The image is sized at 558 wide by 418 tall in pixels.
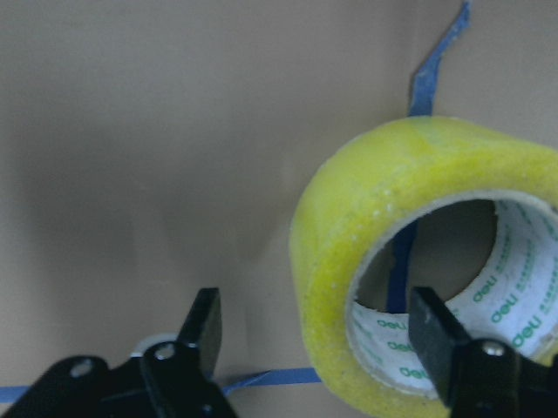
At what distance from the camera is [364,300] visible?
0.624ft

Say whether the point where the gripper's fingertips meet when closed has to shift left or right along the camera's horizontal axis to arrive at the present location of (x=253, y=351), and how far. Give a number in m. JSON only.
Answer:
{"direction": "left", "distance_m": 0.027}

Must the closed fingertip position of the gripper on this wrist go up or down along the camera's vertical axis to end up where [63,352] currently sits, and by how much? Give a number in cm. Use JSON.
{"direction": "down", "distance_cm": 2.9}

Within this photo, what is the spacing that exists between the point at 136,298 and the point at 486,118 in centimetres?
16.6

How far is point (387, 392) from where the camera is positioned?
0.148 m

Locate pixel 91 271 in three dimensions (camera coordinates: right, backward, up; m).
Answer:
(-0.084, -0.176, -0.028)

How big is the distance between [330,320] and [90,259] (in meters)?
0.108

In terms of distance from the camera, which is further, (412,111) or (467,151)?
(412,111)

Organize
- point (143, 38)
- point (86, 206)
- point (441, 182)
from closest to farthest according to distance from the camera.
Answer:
point (441, 182) → point (143, 38) → point (86, 206)

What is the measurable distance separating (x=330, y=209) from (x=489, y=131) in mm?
71

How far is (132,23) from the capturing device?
0.142 meters

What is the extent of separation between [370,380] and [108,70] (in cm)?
14.5

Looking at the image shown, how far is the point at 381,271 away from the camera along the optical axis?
185mm

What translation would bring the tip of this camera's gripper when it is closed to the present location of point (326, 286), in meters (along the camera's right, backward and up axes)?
(0.001, 0.033, 0.014)

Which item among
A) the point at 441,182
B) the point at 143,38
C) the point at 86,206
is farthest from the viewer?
the point at 86,206

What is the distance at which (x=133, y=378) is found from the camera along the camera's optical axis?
10.2 cm

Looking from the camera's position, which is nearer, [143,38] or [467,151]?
[467,151]

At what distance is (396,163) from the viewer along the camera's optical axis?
0.126 metres

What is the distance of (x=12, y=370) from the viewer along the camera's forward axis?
0.193m

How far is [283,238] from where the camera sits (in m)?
0.176

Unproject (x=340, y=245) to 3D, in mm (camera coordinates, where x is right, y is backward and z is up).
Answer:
(16, -122, -11)

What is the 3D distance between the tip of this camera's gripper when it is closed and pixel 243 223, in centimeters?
4.5

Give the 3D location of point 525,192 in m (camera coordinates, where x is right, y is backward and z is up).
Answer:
(0.069, -0.117, 0.004)

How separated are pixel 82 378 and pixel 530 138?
6.99 inches

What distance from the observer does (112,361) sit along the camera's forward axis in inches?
7.65

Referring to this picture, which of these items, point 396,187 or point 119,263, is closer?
point 396,187

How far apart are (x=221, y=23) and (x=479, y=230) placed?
13.7 centimetres
